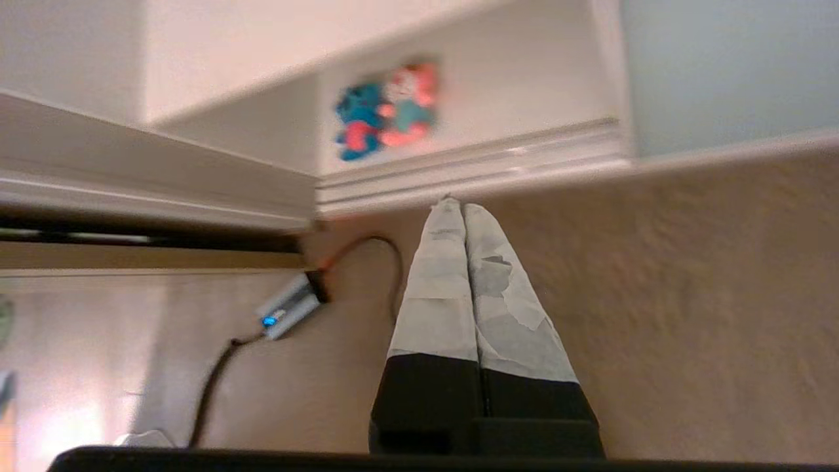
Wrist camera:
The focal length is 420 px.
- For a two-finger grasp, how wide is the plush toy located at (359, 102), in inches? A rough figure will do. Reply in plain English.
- The physical width of the plush toy located at (359, 102) comes out to 4 in.
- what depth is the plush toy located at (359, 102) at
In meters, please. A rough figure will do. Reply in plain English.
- The z-distance from the camera to the plush toy located at (359, 102) is 1.00 m.
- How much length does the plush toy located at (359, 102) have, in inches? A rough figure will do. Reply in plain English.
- Physically, the plush toy located at (359, 102) is about 7 in in length.
